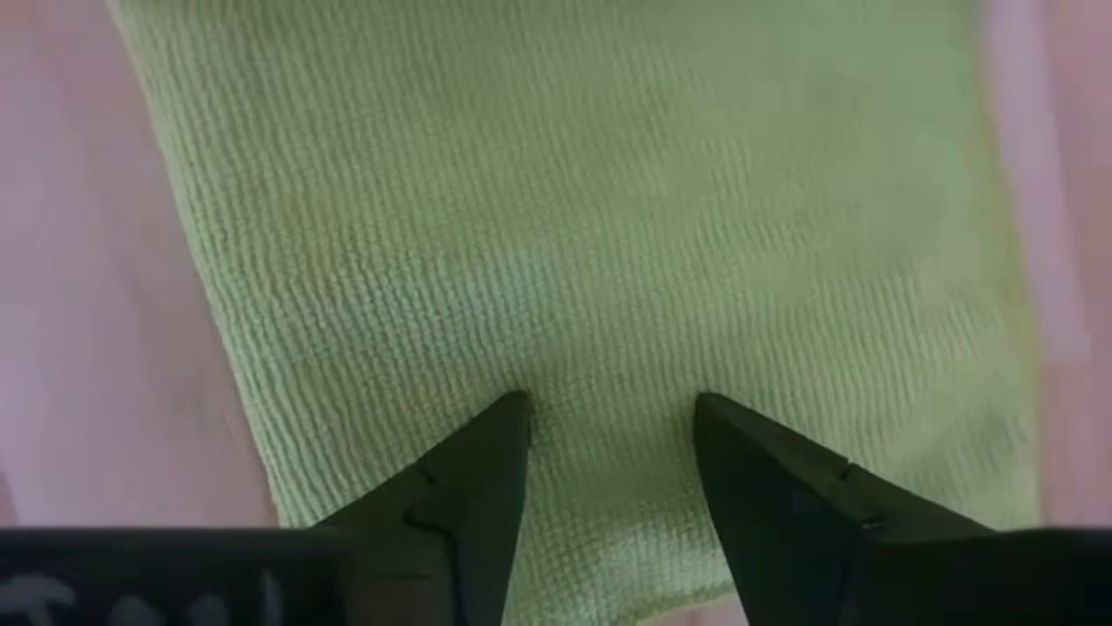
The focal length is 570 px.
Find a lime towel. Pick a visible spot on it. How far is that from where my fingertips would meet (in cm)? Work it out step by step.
Where the fingertips would meet: pixel (613, 411), depth ≈ 10.9 cm
Lime towel: pixel (600, 372), depth ≈ 11.3 cm
Forward = object depth - fingertip depth = 11.3 - 10.9 = 0.4 cm
Right of the fingertips ≈ -0.2 cm
Down from the fingertips ≈ -0.7 cm
Straight-line distance = √(forward² + right² + down²) = √(0.4² + (-0.2)² + (-0.7)²) = 0.8 cm
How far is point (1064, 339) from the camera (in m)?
0.12
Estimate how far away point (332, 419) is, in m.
0.11
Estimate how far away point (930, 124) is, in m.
0.12
